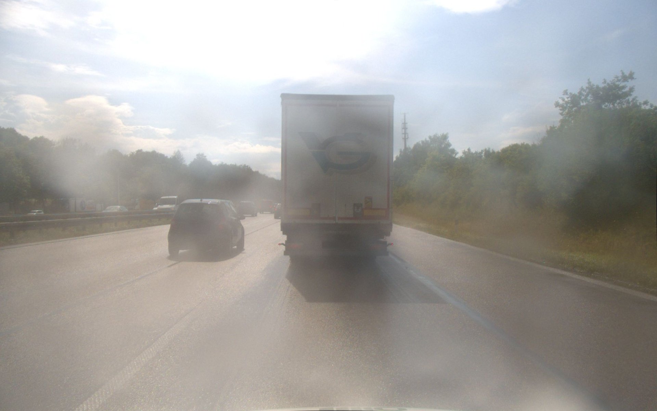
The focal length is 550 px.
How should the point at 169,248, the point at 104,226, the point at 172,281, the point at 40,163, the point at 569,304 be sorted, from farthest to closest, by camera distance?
the point at 40,163 → the point at 104,226 → the point at 169,248 → the point at 172,281 → the point at 569,304

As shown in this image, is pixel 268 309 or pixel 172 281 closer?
pixel 268 309

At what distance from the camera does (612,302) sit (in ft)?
28.4

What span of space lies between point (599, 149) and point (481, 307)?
19.8 meters

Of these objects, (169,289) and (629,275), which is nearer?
(169,289)

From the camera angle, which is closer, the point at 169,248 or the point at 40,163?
the point at 169,248

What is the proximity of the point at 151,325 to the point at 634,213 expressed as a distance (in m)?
23.6

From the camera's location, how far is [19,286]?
9771mm

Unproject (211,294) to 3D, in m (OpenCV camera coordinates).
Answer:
(-2.02, 1.45, 9.15)

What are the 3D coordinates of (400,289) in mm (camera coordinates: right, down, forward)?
(1194, 1491, 9858)

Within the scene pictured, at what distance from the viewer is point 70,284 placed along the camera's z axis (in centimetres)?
1012

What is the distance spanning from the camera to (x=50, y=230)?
24929 mm

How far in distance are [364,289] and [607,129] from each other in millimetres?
20764

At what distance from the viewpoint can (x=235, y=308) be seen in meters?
7.98

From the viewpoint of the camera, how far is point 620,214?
24972mm

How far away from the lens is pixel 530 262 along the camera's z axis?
14.8m

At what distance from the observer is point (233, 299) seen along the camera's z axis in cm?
862

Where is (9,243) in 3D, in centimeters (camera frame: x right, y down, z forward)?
(-1085, 132, 1850)

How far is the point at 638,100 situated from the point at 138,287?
29538 millimetres

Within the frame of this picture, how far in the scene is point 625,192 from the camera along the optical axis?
80.5 feet

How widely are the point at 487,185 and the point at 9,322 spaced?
144 feet

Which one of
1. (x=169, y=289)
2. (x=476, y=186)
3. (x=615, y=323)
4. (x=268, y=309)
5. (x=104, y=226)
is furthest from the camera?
(x=476, y=186)

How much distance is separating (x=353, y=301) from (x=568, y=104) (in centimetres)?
2934
